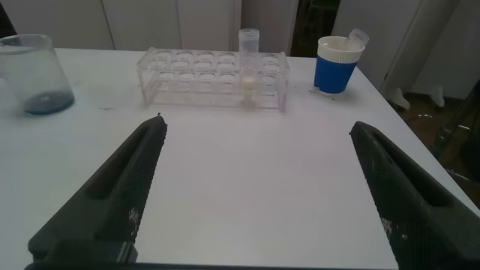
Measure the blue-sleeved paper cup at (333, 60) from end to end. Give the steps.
Real span ≈ 10.4 cm
Edges: (319, 91), (344, 38)
Span in the image = sqrt((344 - 319)^2 + (91 - 38)^2) = 59 px
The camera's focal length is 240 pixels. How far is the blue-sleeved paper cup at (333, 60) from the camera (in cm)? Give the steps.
Distance = focal length * real span / span in the image = 240 * 10.4 / 59 = 42.3 cm
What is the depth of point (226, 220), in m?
0.26
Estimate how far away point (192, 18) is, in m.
1.20
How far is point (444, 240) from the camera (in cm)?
6.6
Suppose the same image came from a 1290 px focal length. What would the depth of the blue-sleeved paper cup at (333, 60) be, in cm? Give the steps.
Distance = focal length * real span / span in the image = 1290 * 10.4 / 59 = 227.4 cm
